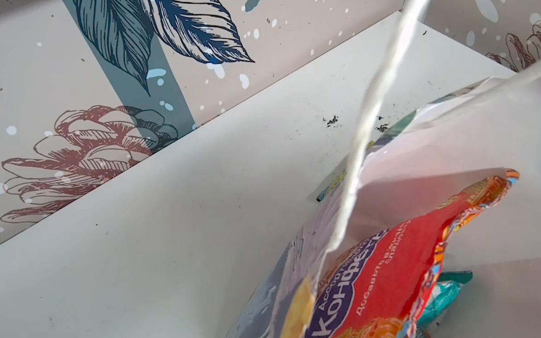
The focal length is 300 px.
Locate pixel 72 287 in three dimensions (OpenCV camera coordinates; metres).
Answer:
(-0.255, 0.144, 0.386)

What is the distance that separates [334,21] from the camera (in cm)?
62.4

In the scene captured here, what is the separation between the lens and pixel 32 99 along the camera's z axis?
38.2 cm

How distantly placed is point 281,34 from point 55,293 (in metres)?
0.51

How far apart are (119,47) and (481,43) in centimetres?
69.5

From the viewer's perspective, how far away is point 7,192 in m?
0.42

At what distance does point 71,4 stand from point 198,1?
0.16m

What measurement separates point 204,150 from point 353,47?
0.37m

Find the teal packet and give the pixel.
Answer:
(448,294)

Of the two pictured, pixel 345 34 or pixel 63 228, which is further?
pixel 345 34

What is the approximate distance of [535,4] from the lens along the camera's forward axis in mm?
545

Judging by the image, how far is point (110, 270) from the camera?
396mm

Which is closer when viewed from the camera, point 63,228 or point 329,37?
point 63,228

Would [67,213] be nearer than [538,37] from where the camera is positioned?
Yes

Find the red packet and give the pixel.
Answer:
(374,302)

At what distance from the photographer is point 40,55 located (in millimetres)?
364

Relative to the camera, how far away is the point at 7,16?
330 millimetres

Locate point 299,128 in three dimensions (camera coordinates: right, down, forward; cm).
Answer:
(5.0, -6.2, 51.9)

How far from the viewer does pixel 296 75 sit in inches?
23.50
